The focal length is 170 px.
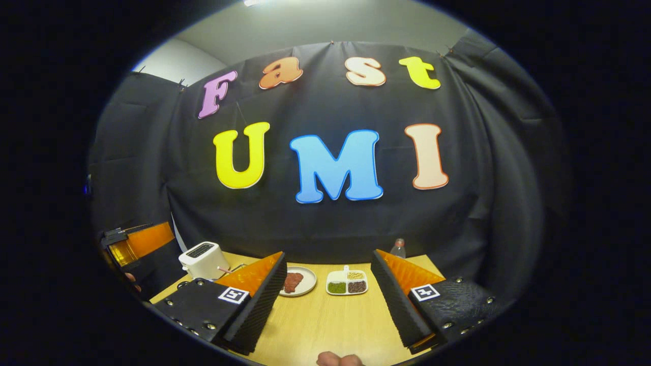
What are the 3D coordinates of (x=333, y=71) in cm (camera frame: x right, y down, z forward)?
(3.3, -62.7, 59.5)

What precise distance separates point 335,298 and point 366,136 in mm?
709

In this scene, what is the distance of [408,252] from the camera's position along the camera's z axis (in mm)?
626

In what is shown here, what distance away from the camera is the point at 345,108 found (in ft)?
1.996

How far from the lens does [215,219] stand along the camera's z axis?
708 mm

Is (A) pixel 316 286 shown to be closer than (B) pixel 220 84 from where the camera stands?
Yes

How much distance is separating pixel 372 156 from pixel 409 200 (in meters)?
0.253

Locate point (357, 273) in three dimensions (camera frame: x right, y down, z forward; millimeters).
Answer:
(130, 407, 581)

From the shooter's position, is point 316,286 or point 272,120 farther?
point 272,120

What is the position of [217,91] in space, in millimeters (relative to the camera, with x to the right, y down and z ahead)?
(-652, -650, 645)

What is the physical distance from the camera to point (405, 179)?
0.602 m

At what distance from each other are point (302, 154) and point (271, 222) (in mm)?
365

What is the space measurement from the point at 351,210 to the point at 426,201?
1.080ft

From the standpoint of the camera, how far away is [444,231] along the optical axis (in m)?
0.585

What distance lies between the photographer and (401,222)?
0.616m

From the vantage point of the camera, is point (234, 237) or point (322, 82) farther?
point (234, 237)

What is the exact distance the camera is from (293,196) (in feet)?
2.160

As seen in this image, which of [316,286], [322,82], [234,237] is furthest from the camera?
[234,237]

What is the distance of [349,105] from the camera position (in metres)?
0.606

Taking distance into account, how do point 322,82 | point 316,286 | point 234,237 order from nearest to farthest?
point 316,286, point 322,82, point 234,237

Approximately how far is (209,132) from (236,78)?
1.332 ft

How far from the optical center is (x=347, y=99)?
0.604 meters

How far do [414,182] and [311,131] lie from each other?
481mm
